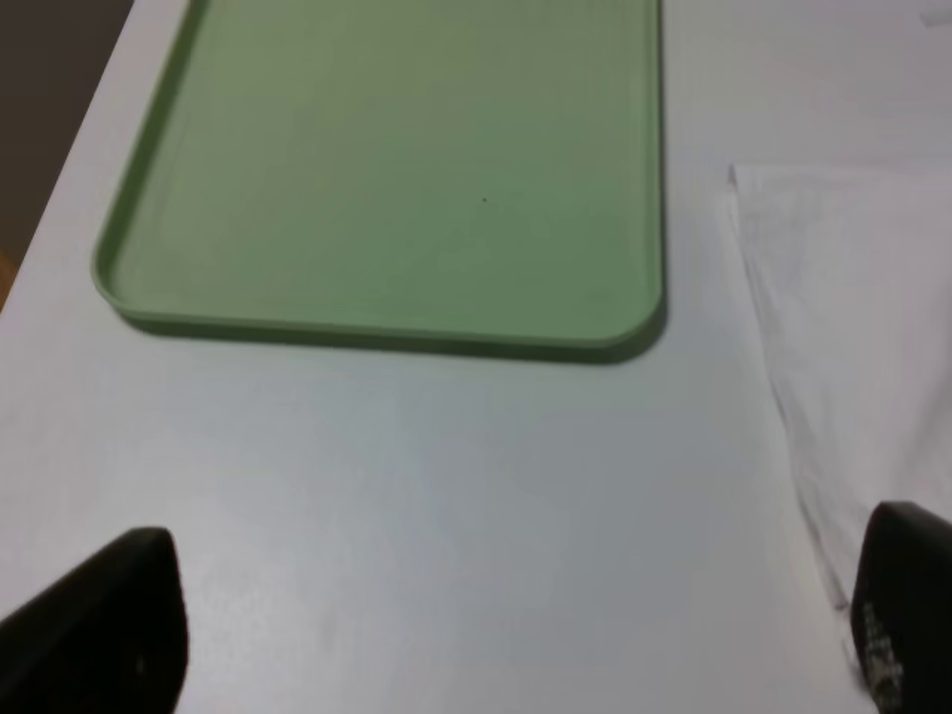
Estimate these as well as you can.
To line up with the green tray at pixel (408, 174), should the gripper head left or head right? Left
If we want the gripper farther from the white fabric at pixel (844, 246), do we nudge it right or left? Left
